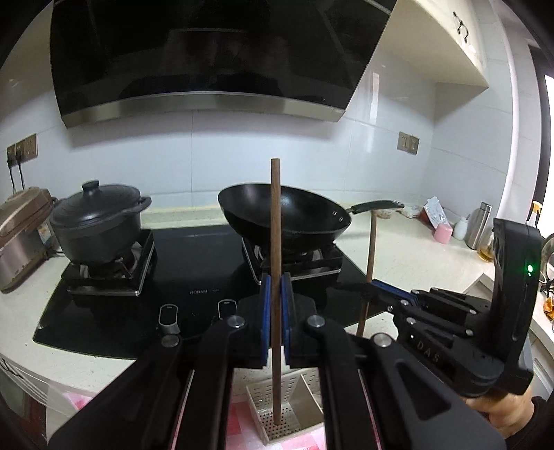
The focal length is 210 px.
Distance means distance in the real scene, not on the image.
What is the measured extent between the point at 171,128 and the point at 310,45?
476 millimetres

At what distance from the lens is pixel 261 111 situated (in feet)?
1.849

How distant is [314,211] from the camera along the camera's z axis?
58.5cm

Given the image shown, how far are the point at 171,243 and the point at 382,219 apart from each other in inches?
33.71

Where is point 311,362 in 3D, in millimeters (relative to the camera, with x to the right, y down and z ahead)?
(13, 49, 66)

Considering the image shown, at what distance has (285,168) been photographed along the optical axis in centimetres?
75.0

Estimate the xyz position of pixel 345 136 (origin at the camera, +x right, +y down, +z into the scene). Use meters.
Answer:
(0.273, -0.362, 0.762)

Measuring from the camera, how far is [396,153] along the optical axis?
877 mm

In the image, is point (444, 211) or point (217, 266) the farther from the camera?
point (444, 211)

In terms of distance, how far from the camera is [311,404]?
20.4cm

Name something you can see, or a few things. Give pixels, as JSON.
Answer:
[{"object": "white perforated utensil basket", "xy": [287, 412]}]

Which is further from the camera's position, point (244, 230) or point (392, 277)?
point (392, 277)

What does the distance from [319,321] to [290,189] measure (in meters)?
0.553

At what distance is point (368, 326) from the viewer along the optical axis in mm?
358

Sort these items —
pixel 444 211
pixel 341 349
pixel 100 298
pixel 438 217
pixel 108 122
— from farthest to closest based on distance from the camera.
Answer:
pixel 444 211, pixel 438 217, pixel 108 122, pixel 100 298, pixel 341 349

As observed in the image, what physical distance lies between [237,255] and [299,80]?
50.4 cm

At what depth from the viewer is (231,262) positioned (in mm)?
506

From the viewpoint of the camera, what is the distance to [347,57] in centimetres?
42.8
